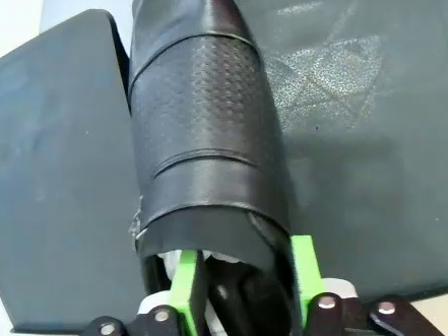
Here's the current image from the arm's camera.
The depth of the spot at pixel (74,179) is 26.8 centimeters.
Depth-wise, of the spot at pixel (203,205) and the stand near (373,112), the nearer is the spot at pixel (203,205).
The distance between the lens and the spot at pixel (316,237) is 23.1 centimeters.
